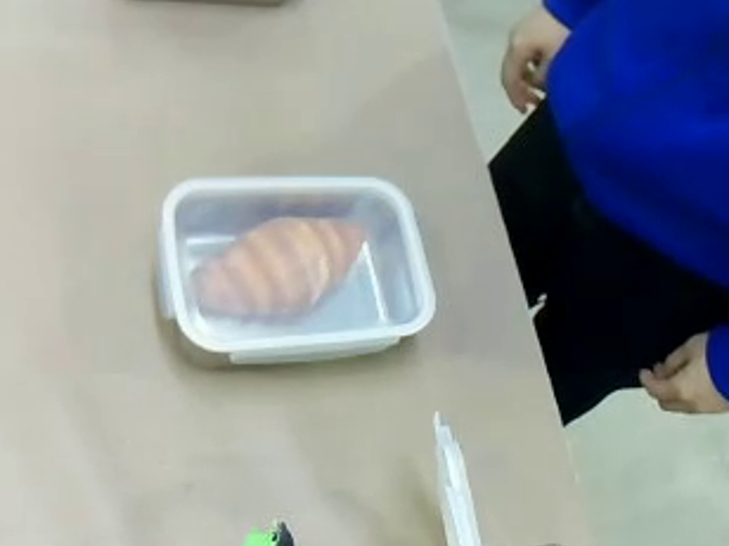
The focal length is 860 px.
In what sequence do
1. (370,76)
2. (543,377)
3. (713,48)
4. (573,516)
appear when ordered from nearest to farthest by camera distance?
(713,48) < (573,516) < (543,377) < (370,76)

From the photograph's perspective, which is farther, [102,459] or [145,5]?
[145,5]

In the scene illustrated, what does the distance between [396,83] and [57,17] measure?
0.318 meters

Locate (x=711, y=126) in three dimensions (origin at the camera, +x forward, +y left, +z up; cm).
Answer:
(62.0, -26.6, 11.5)

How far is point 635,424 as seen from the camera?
1781 millimetres

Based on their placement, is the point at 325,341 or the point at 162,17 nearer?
the point at 325,341

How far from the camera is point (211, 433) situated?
59.0cm

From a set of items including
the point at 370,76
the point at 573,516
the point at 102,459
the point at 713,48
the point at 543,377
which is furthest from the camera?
the point at 370,76

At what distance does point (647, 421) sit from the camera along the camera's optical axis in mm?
1790

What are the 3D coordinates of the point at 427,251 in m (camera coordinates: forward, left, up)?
(0.717, -0.052, 0.018)

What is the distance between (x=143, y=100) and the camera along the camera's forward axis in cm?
69.7

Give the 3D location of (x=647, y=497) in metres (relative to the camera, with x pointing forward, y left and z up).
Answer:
(1.699, -0.589, -0.478)

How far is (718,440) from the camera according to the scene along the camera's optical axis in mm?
1824

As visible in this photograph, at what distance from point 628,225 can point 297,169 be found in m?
0.308

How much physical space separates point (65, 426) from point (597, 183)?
0.510 metres

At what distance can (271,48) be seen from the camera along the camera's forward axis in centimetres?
76.5

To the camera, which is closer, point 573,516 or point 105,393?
point 105,393

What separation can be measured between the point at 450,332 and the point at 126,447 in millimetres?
273

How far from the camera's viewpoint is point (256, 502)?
0.577 metres

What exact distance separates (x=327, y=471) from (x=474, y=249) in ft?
0.789

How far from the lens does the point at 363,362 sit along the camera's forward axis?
25.68 inches

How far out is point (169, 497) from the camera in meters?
0.559

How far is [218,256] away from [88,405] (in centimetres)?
15.0
